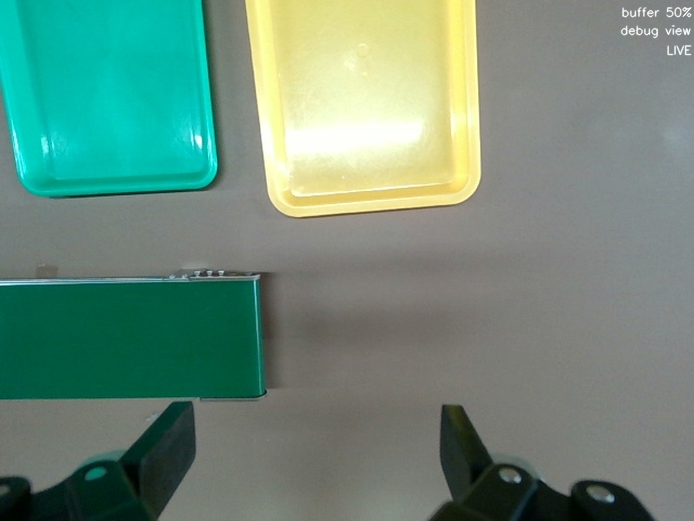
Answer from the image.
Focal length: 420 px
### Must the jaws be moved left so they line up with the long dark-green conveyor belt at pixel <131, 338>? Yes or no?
yes

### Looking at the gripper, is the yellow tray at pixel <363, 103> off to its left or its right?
Relative to the gripper, the yellow tray at pixel <363, 103> is on the right.

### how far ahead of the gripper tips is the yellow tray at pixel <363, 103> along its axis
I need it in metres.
Measured along the approach axis, the fingertips are short of the yellow tray at pixel <363, 103> by 0.389 meters.

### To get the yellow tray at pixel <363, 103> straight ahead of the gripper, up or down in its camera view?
To line up on the yellow tray at pixel <363, 103>, the camera view shows the gripper should go up.

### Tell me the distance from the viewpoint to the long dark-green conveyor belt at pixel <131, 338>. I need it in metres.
From where the picture was taken, the long dark-green conveyor belt at pixel <131, 338> is about 0.512 meters away.

